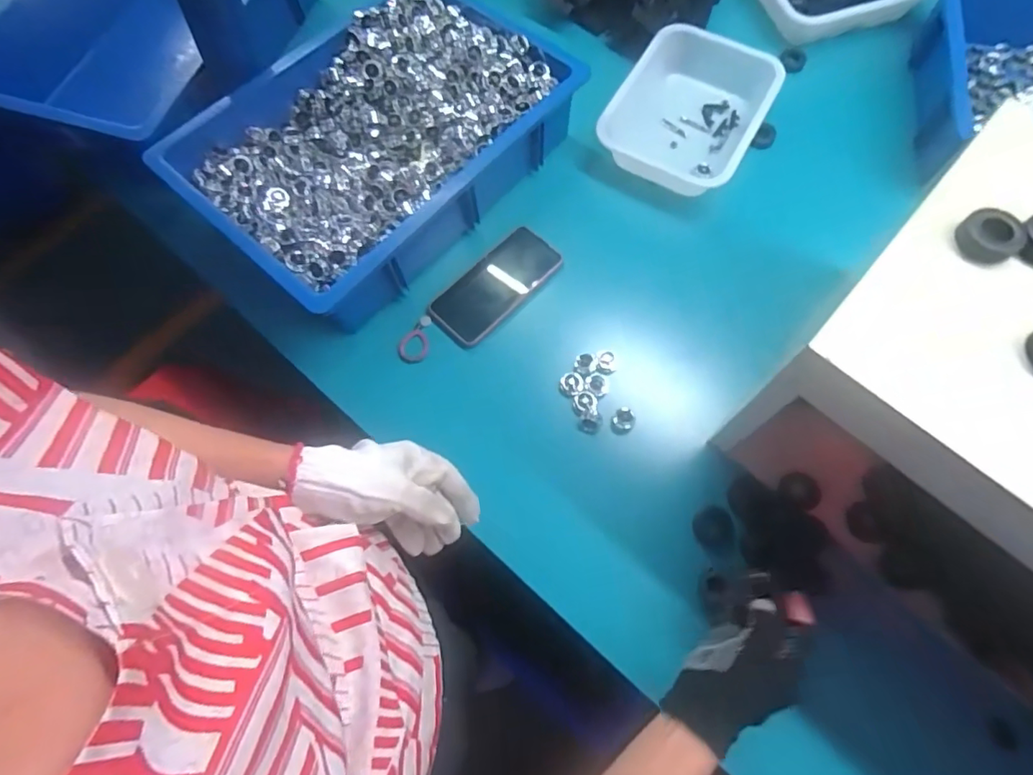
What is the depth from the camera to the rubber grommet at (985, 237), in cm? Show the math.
Opposite edges: (952, 236), (1027, 236)
Real size across the view ≈ 5.1 cm
Size in pixels = 1027 − 952 = 75 px
Focal length ≈ 550 px
Depth = focal length × real size / size in pixels = 550 × 5.1 / 75 = 37.4 cm
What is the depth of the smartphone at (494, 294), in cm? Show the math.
Opposite edges: (444, 332), (545, 241)
Real size across the view ≈ 16.8 cm
Size in pixels = √((545 − 444)² + (332 − 241)²) = 136 px
Depth = focal length × real size / size in pixels = 550 × 16.8 / 136 = 67.9 cm
